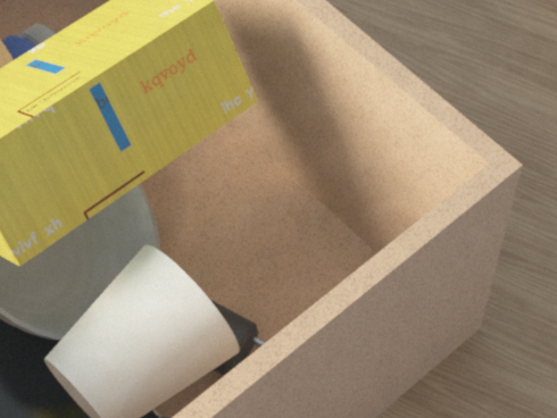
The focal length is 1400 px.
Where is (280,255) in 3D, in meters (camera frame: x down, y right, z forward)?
(0.028, 0.001, 0.844)

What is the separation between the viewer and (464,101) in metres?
0.910

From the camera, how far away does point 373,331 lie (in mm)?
684

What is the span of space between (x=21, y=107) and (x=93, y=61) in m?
0.044

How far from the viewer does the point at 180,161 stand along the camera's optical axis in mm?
881

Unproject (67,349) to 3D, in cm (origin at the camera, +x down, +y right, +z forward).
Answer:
(7.2, -10.9, 72.0)

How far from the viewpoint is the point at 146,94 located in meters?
0.708

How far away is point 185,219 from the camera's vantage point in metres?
0.858

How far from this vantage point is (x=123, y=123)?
0.704 meters

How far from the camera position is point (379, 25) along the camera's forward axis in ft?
3.098

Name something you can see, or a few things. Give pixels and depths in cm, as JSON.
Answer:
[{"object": "phone", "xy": [10, 393], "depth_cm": 78.6}, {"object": "cup", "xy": [141, 342], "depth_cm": 71.3}, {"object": "box", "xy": [79, 120], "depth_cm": 69.0}]

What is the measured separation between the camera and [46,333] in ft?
2.480
